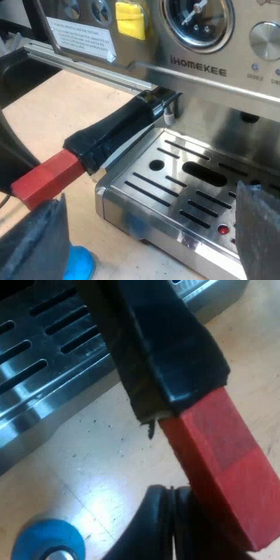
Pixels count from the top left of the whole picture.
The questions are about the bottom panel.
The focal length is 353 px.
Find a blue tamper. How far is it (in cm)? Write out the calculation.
Pixel: (47, 542)
Endpoints: (16, 539), (83, 539)
Apparent size = 83 - 16 = 67 px
Real size: about 4.7 cm
Distance = focal length * real size / apparent size = 353 * 4.7 / 67 = 24.8 cm
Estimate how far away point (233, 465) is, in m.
0.093
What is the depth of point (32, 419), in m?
0.228
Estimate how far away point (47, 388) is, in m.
0.233
